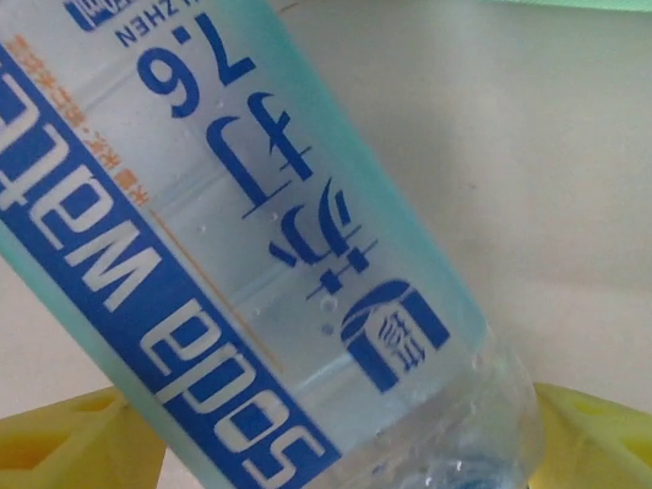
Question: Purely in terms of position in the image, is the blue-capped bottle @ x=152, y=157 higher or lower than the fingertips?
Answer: Higher

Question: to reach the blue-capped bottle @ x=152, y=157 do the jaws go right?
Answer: No

